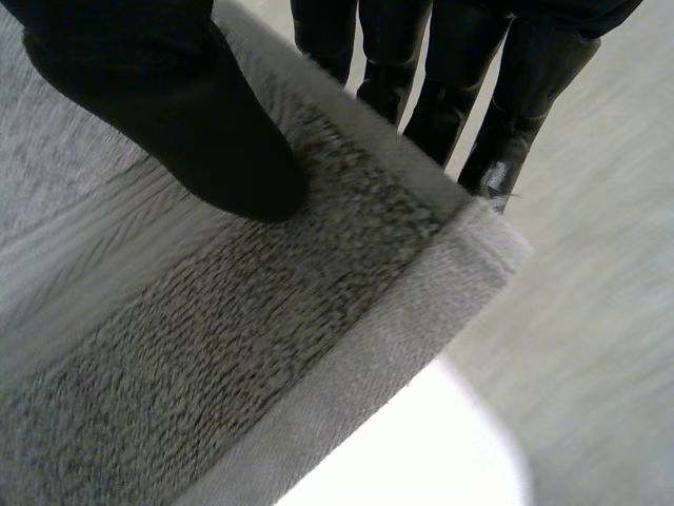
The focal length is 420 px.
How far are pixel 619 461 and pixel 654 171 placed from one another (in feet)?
1.232

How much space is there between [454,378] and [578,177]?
0.289m

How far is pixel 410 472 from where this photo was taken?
40.4 cm

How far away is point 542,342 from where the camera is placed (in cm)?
55.1

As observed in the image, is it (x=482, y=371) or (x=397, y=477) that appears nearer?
(x=397, y=477)

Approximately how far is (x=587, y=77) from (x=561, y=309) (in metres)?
0.280

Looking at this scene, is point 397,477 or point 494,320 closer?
point 397,477

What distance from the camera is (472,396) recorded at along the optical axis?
52.7 cm

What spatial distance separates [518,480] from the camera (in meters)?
0.492

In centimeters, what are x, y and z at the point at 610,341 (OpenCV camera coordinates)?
(34.7, 11.5, 51.5)

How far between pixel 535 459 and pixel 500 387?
96 millimetres

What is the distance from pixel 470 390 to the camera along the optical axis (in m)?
0.532

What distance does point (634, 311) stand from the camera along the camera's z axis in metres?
0.496

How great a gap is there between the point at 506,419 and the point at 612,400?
0.135 meters

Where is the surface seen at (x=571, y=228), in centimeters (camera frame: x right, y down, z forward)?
(29.2, -2.6, 50.6)

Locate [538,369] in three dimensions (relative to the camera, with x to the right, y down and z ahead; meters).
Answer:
(0.279, 0.163, 0.561)

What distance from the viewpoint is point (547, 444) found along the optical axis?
1.883 feet

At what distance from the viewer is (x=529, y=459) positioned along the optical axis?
52.9 cm

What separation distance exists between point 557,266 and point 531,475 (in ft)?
0.865

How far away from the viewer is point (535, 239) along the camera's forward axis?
52.7cm
